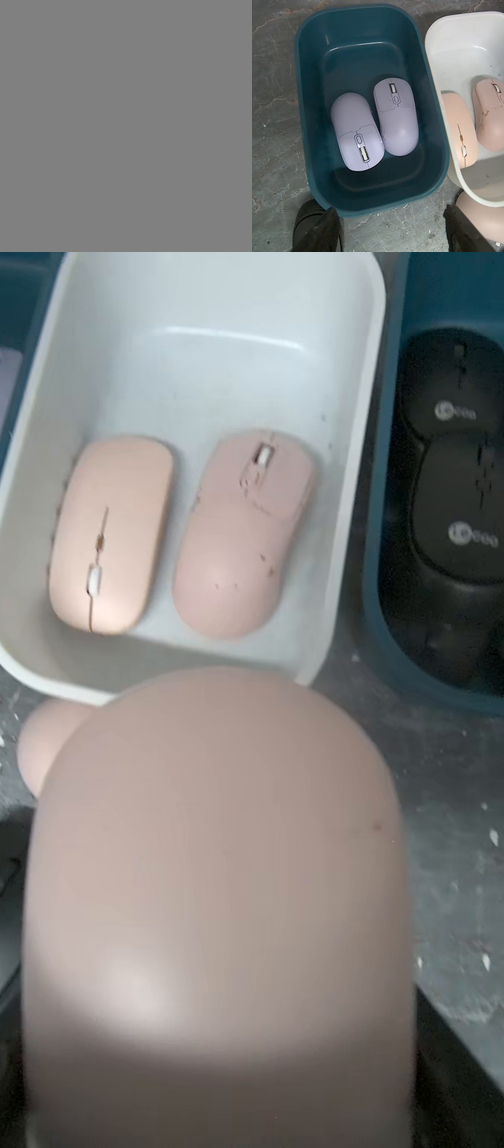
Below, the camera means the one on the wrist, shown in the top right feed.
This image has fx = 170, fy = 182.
### how far ahead along the gripper direction is the lavender-mouse box at pixel (311, 79)
(in centimeters) Number only.
18.1

### Give the up/down error between the gripper's forward axis and the lavender-mouse box at pixel (311, 79), measured in the wrist camera view. (in centimeters)
up 2.6

### The lavender-mouse box at pixel (311, 79) sideways from the fingers: how far, in centimeters?
left 11.3

